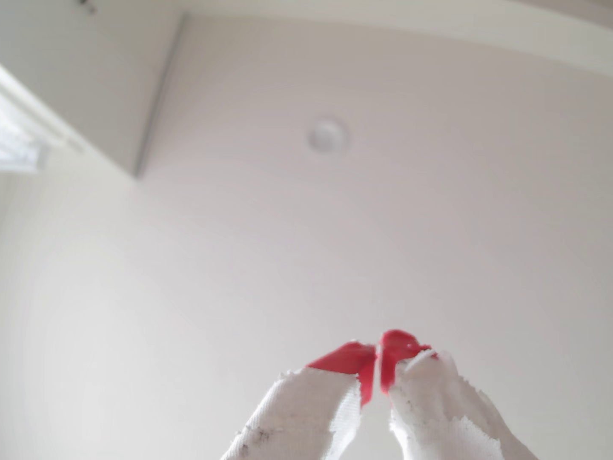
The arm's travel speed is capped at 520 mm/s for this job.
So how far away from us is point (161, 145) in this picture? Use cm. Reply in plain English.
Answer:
Maybe 99.9 centimeters.
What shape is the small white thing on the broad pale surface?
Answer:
It looks round.
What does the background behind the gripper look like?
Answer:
It is a broad, plain, pale surface with a slightly pinkish-grey tint.
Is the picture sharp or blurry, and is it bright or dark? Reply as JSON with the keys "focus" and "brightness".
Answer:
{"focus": "blurry", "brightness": "bright"}
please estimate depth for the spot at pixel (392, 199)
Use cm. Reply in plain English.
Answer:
97.3 centimeters from the camera.
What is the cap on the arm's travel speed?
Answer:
520 mm/s
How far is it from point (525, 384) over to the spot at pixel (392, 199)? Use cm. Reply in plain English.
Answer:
Around 45.1 centimeters, point to point.
